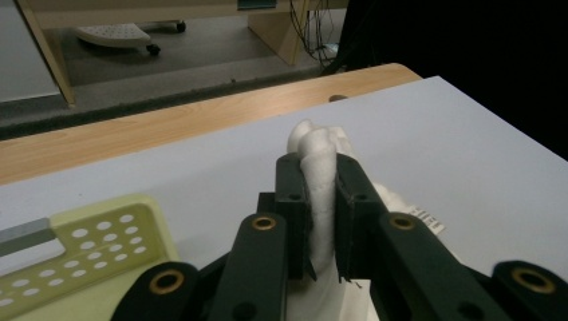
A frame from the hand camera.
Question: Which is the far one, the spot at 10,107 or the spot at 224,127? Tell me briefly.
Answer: The spot at 10,107 is further.

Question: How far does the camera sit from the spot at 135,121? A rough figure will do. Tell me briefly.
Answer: It's about 41 centimeters away.

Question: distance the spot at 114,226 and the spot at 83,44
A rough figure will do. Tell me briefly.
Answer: roughly 179 centimeters

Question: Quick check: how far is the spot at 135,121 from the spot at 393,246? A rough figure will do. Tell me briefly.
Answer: I get 43 centimeters.

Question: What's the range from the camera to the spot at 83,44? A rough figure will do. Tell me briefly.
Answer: Roughly 157 centimeters.

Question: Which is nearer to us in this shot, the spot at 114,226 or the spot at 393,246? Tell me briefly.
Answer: The spot at 393,246 is in front.

